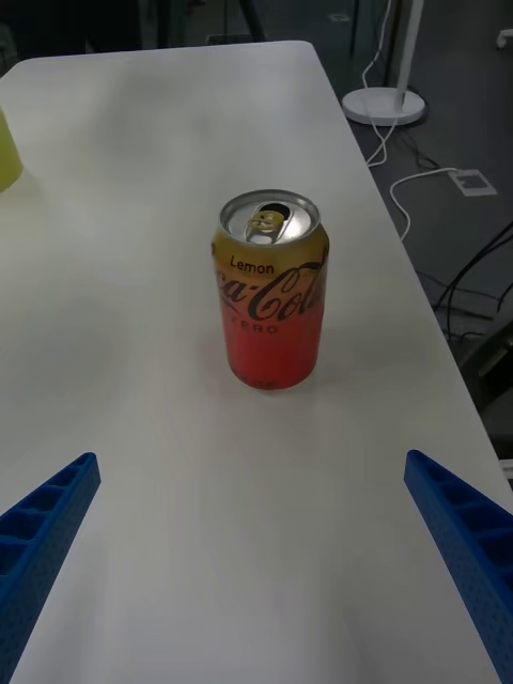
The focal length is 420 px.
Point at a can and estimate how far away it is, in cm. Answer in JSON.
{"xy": [271, 264], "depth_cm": 21.2}
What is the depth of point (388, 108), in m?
2.34
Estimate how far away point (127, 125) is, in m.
0.62
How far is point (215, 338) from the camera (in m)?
0.33
